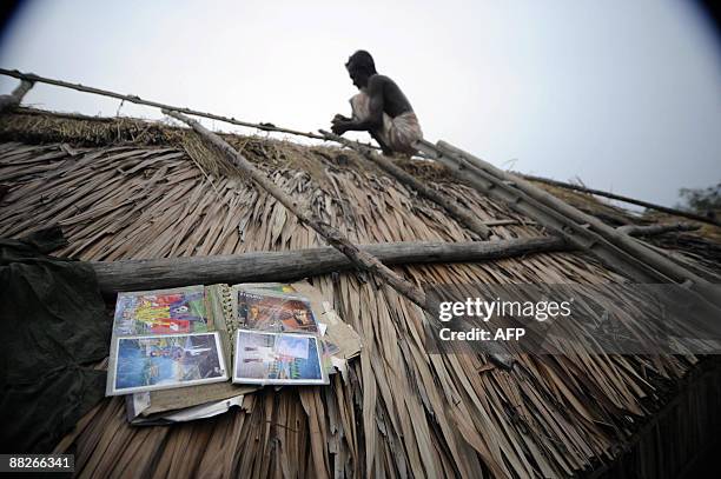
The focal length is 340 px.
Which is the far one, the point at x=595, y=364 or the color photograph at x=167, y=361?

point at x=595, y=364

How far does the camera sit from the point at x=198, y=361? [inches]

17.7

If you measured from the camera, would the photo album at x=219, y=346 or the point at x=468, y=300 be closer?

photo album at x=219, y=346

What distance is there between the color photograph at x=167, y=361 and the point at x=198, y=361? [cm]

3.7

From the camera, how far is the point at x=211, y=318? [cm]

50.7

